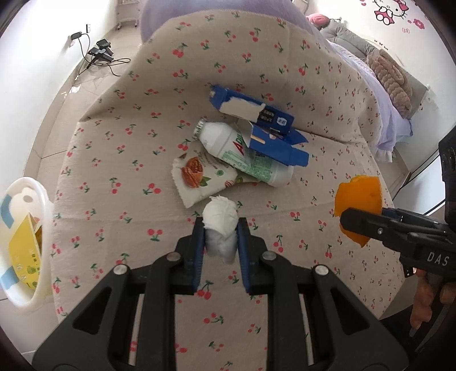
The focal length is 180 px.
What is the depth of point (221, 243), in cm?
10.2
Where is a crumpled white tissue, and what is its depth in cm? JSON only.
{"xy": [221, 220], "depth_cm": 10.6}
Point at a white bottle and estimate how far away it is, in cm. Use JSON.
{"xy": [228, 143], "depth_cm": 16.9}
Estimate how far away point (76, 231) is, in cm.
12.1
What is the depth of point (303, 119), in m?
0.24
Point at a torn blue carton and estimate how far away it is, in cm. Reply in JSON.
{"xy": [256, 114], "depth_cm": 17.1}
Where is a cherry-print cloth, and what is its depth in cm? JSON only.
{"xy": [120, 120], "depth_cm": 19.8}
